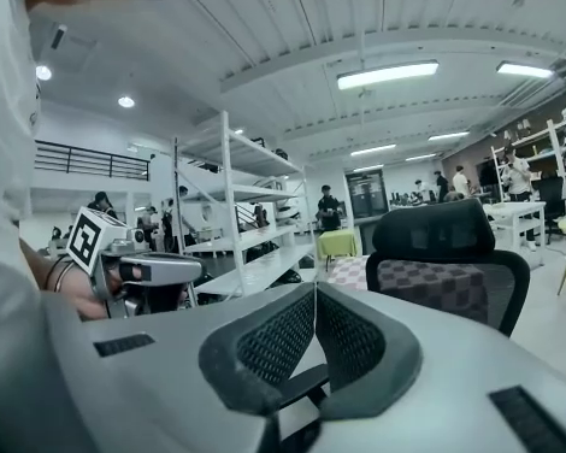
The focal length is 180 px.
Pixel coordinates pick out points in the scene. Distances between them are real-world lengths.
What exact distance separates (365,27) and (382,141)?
3638 mm

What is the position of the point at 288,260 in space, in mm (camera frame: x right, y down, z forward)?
(63, 427, 2295)

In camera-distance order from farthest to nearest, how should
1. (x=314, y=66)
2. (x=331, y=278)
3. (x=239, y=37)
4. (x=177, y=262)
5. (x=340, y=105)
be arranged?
(x=340, y=105)
(x=314, y=66)
(x=239, y=37)
(x=331, y=278)
(x=177, y=262)

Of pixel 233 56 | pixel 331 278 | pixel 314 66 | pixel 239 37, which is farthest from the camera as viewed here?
pixel 314 66

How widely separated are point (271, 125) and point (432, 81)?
3.041m

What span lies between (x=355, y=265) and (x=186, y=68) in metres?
2.523

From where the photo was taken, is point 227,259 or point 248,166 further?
point 227,259

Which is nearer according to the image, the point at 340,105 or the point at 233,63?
the point at 233,63

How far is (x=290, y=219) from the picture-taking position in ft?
8.090

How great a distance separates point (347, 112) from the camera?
2876mm

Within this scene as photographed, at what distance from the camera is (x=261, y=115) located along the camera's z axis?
280.7 cm

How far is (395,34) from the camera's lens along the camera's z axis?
0.984 meters

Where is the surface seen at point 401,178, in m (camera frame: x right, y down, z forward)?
(3.658, -1.395, 4.771)

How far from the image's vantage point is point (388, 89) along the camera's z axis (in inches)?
82.36

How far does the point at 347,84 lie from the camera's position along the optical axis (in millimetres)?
1579

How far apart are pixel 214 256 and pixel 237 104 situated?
3704 mm

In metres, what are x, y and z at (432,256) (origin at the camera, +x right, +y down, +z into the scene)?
(0.416, 0.101, 0.417)

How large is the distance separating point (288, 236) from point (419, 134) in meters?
4.490

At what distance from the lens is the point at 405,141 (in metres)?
3.906

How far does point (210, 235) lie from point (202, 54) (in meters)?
4.253

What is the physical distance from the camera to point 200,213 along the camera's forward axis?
535.7 cm

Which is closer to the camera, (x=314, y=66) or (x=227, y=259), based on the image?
(x=314, y=66)

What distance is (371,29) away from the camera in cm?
104.1
